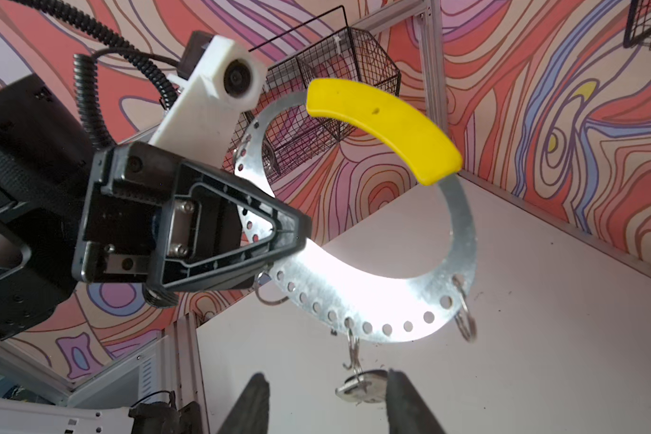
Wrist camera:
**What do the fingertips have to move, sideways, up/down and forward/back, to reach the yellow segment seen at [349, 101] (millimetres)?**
13mm right, 64mm up, 85mm forward

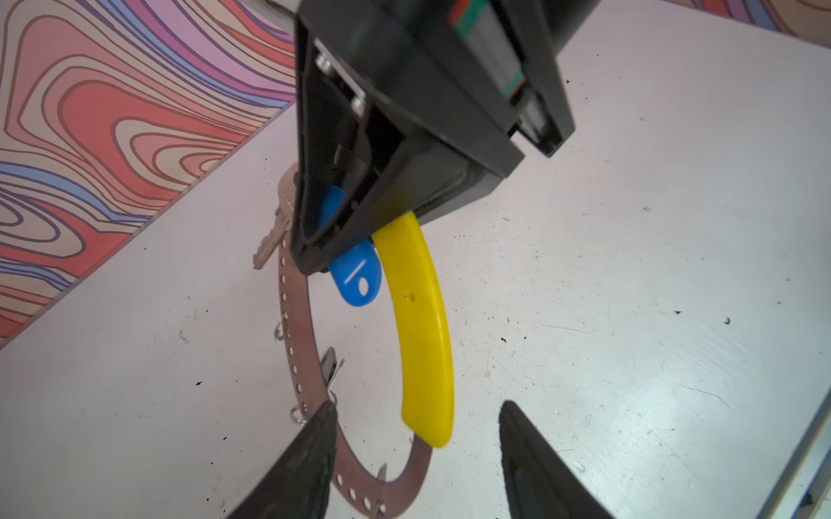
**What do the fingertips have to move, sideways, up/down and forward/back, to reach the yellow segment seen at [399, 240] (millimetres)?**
5mm left, 50mm up, 22mm forward

